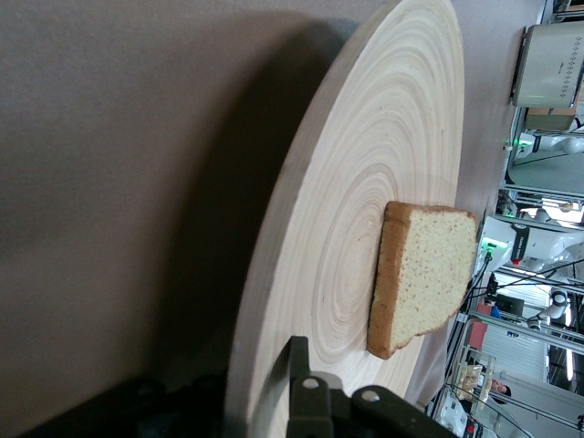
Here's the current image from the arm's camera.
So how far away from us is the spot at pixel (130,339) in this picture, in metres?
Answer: 0.10 m
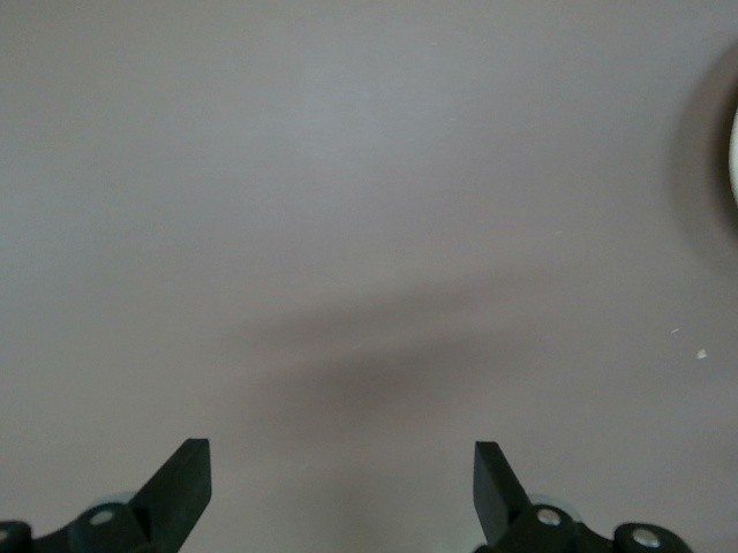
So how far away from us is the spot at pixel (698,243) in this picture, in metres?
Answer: 0.49 m
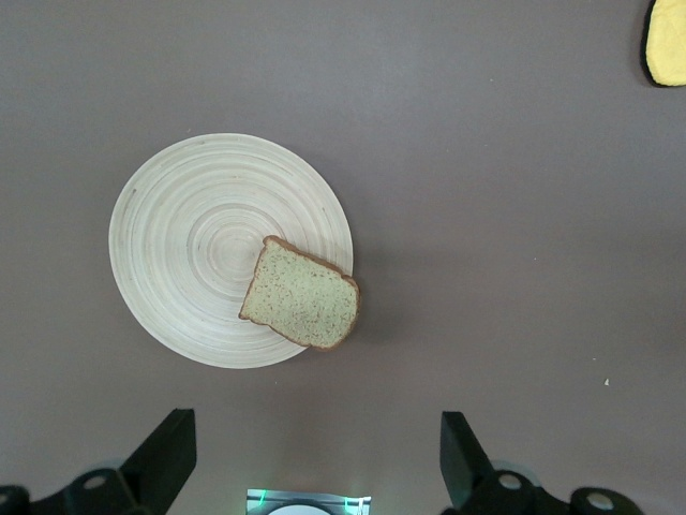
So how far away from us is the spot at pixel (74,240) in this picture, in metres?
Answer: 0.54 m
